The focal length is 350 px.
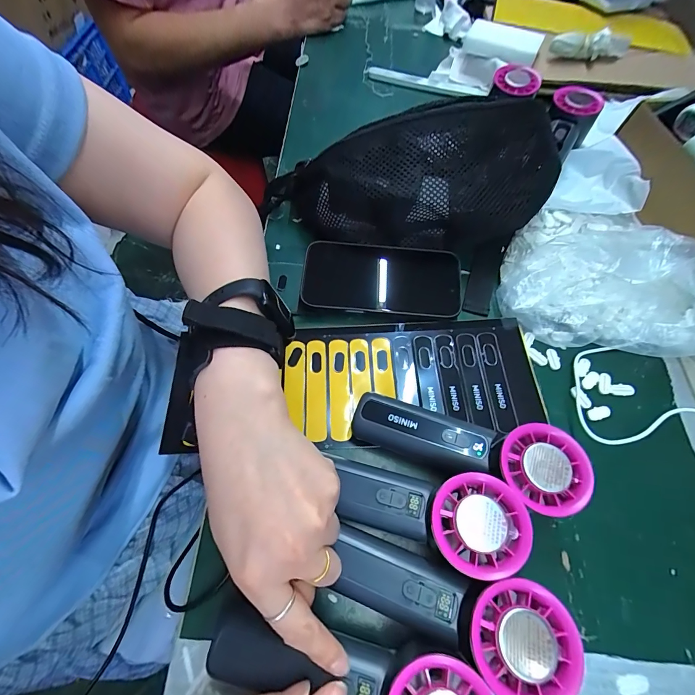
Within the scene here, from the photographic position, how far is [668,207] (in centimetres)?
49.3

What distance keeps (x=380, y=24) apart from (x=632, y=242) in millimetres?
569

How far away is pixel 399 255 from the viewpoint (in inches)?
15.46

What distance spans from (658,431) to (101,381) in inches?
15.59

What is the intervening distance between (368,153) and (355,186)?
0.101 ft

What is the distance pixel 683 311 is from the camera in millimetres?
328

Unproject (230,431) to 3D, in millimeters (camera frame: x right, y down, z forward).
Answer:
(-63, 45, 189)

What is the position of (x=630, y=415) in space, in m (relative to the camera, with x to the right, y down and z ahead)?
(0.240, 0.057, 0.298)

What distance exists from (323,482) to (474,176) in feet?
1.12

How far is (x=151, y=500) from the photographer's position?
30.8cm

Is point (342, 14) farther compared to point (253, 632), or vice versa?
point (342, 14)

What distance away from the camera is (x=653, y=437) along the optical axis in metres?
0.28

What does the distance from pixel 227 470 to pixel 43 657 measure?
295mm

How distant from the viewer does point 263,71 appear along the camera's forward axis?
2.264 ft

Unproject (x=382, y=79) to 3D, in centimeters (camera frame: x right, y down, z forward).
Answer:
(5.2, -39.7, 52.0)

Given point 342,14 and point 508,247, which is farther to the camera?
point 342,14

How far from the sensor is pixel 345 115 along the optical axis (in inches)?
19.17

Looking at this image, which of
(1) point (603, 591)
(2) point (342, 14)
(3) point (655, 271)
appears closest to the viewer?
(1) point (603, 591)

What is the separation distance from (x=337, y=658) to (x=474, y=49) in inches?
28.24

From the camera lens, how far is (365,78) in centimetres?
52.3

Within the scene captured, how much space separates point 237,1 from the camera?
0.64 m

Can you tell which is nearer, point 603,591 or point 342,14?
point 603,591

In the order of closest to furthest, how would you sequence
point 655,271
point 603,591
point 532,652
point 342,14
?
point 532,652
point 603,591
point 655,271
point 342,14
